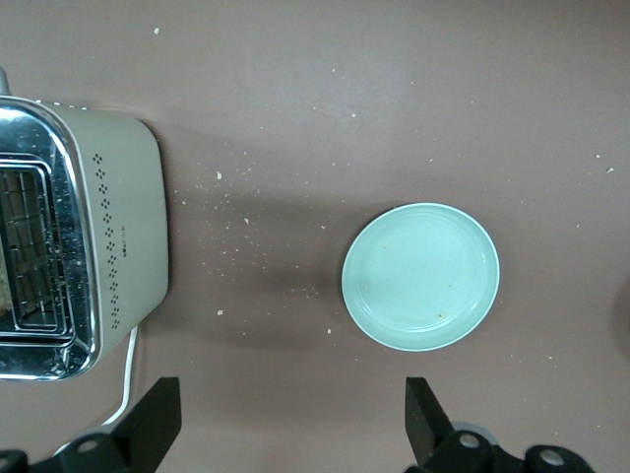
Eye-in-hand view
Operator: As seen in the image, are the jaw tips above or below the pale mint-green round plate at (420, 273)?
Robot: Below
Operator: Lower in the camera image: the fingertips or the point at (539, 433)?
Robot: The point at (539, 433)
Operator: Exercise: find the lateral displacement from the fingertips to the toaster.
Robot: Left: 184 millimeters
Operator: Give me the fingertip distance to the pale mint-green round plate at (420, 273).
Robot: 367 millimeters
